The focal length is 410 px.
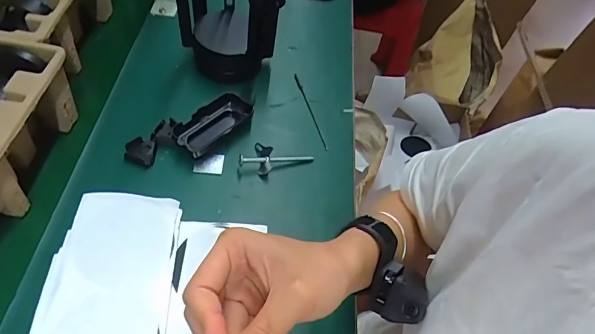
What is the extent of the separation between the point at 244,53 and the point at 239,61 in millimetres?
16

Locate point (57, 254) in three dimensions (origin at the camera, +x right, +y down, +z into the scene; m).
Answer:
(-0.251, 0.091, 0.426)

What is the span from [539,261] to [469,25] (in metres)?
1.43

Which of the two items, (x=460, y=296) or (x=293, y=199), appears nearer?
(x=460, y=296)

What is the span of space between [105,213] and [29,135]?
0.15 metres

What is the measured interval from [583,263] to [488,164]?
93 millimetres

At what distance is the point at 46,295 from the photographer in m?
0.40

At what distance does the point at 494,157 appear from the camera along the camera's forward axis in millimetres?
287

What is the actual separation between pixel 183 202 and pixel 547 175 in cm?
37.3

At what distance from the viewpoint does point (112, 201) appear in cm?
46.5

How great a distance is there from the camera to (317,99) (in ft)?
2.03

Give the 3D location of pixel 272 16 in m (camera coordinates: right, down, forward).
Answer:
(-0.035, -0.212, 0.574)

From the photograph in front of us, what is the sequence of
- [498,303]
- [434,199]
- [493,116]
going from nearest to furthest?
[498,303]
[434,199]
[493,116]

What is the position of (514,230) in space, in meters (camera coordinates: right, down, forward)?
(0.136, 0.040, 0.256)

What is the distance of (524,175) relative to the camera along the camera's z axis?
0.26m

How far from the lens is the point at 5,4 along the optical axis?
527mm

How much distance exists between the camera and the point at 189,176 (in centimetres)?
51.2

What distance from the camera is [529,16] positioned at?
4.604 ft

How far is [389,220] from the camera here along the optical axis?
1.269 feet

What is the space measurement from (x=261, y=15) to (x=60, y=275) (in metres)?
0.39

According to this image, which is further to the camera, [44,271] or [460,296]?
[44,271]

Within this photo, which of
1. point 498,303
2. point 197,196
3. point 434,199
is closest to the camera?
point 498,303

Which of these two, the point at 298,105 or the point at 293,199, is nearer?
the point at 293,199
